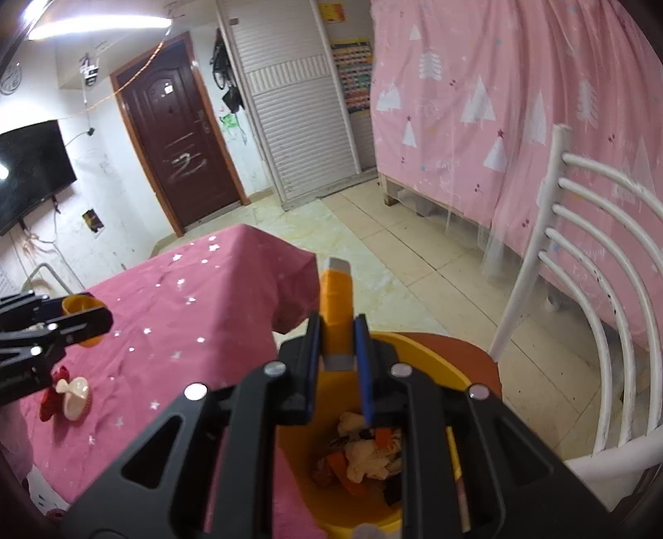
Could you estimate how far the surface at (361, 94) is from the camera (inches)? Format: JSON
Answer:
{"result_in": 73.0}
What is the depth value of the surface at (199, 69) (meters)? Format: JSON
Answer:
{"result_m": 1.618}
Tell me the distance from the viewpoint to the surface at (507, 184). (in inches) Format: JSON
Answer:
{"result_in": 31.5}
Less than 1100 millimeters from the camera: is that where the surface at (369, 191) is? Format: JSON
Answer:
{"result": false}
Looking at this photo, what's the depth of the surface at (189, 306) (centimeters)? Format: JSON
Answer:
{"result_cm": 23.0}
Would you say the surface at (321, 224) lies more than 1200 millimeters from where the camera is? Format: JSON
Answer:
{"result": true}
